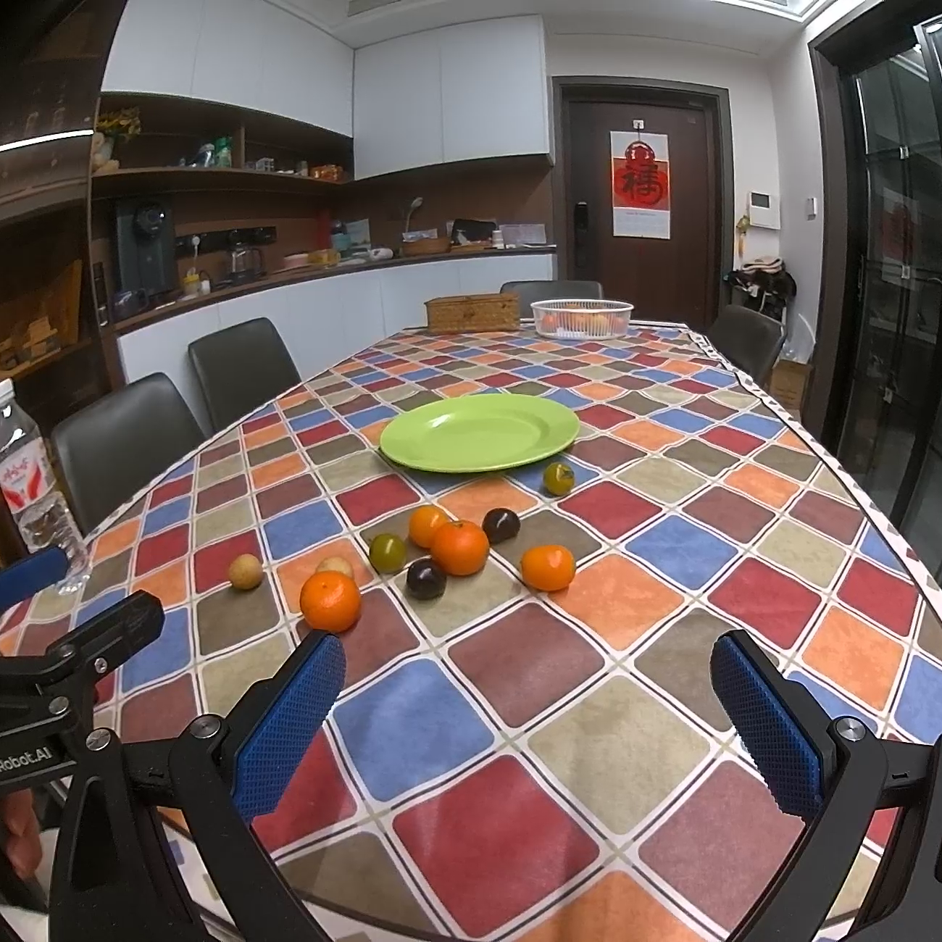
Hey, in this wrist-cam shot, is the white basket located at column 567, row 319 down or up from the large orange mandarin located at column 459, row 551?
up
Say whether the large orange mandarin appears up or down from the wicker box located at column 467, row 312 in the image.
down
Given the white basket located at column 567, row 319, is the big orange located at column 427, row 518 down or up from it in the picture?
down
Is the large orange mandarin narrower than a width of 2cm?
no
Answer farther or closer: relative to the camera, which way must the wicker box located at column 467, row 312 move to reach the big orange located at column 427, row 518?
closer
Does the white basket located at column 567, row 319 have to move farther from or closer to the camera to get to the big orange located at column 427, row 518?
closer
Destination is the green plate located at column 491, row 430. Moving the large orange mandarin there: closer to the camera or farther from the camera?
farther
